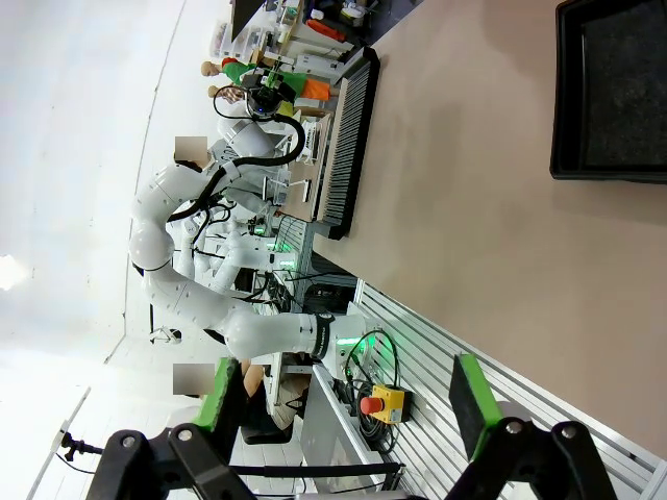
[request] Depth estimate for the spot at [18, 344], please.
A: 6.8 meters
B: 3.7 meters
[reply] B
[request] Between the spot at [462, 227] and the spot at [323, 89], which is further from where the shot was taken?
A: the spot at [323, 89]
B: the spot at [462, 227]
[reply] A
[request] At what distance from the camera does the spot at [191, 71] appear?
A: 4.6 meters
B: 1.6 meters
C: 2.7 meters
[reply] A
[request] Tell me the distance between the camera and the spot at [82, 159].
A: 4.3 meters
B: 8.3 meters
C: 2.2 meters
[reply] A
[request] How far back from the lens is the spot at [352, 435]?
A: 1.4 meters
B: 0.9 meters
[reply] B
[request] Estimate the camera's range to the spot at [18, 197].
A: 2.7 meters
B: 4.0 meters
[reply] B
